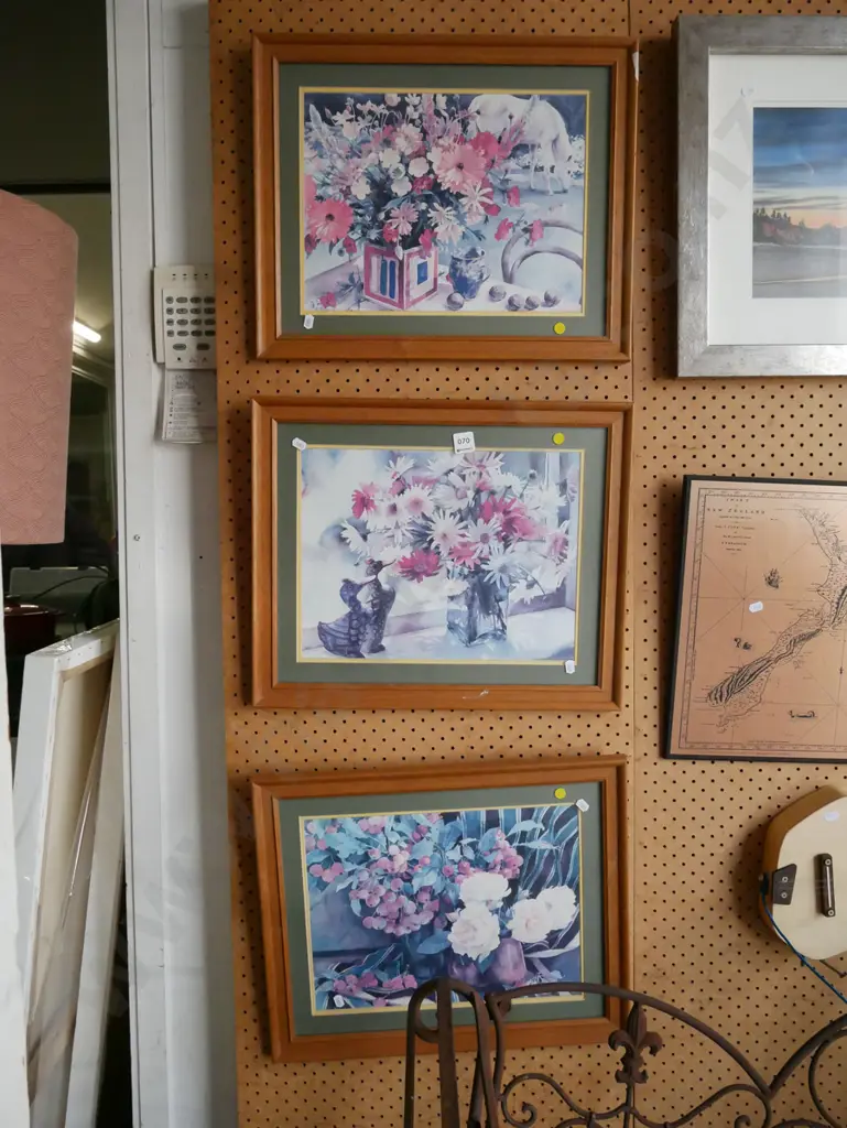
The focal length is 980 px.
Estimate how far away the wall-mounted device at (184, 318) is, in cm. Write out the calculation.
Edge pixels: (183, 266), (185, 369)
Physical size ≈ 13.1 cm
Size in the image = √((185 − 183)² + (369 − 266)²) = 103 px
Distance = focal length × physical size / size in the image = 980 × 13.1 / 103 = 124.6 cm
